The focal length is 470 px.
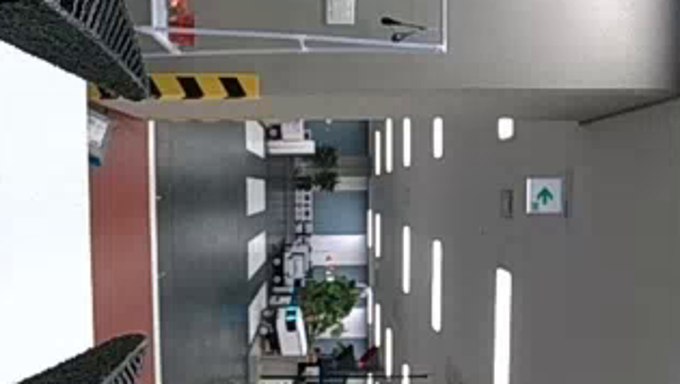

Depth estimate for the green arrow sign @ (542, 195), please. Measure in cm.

305

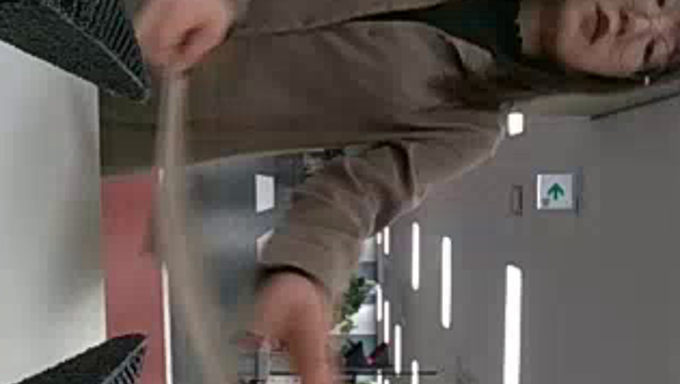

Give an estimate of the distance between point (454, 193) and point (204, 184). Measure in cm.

347

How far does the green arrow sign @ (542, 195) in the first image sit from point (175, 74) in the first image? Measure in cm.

232

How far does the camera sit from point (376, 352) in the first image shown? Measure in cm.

687

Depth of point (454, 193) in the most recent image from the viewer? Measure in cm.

619

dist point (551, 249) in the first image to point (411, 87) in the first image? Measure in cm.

189

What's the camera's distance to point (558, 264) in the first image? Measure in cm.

319

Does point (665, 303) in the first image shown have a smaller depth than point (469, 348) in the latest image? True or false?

true

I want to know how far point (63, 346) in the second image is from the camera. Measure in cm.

47

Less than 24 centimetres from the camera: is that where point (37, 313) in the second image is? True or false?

false

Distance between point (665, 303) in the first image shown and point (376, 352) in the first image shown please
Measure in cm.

515

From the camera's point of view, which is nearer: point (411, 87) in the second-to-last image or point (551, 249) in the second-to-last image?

point (411, 87) in the second-to-last image

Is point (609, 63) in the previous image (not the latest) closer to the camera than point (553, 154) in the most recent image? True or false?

true

